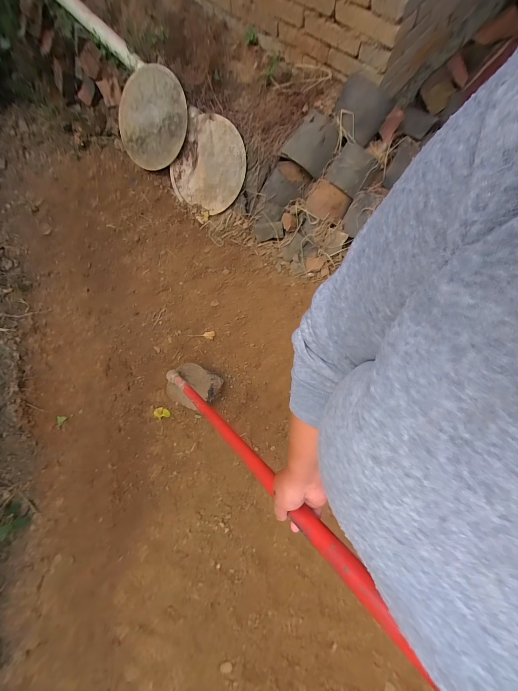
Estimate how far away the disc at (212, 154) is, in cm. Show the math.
Edges: (225, 117), (195, 208)
Physical size ≈ 43.1 cm
Size in pixels = √((225 - 195)² + (208 - 117)²) = 96 px
Focal length ≈ 270 px
Depth = focal length · physical size / size in pixels = 270 · 43.1 / 96 = 121.2 cm
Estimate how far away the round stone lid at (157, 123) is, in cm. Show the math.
Edges: (152, 63), (152, 171)
Physical size ≈ 49.2 cm
Size in pixels = 171 - 63 = 108 px
Depth = focal length · physical size / size in pixels = 270 · 49.2 / 108 = 123.0 cm
